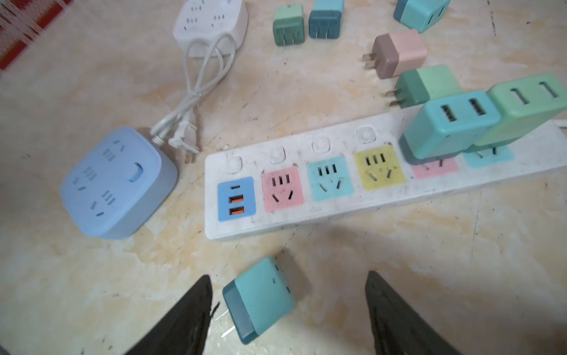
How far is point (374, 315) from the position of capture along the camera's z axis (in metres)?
0.09

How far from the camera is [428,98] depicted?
0.19 m

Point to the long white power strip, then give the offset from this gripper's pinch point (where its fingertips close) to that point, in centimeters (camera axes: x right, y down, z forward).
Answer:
(306, 215), offset (1.7, -1.8, 6.8)

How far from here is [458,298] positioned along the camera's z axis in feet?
0.50

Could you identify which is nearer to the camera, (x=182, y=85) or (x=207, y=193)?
(x=207, y=193)

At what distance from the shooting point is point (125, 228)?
19.8cm

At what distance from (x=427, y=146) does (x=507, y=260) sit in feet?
0.37

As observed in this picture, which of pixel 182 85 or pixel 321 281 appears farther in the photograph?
pixel 182 85

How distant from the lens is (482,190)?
17.7 cm

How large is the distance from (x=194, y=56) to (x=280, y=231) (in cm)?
27.0

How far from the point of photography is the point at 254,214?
169mm

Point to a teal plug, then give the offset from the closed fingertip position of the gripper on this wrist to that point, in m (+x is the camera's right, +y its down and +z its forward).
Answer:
(260, 299), offset (-0.019, 0.038, 0.053)

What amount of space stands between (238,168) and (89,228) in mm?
152

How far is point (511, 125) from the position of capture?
12.8 cm

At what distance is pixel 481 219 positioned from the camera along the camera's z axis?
169 mm

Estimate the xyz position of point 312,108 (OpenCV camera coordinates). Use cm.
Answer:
(3.0, -7.2, 23.6)

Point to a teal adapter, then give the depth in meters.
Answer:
[447,129], 0.123 meters

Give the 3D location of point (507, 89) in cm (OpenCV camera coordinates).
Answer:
(14.1, -5.0, 12.6)

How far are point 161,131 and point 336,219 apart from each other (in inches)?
8.41

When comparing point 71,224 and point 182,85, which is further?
point 182,85

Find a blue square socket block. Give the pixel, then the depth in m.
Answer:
(117, 184), 0.201 m
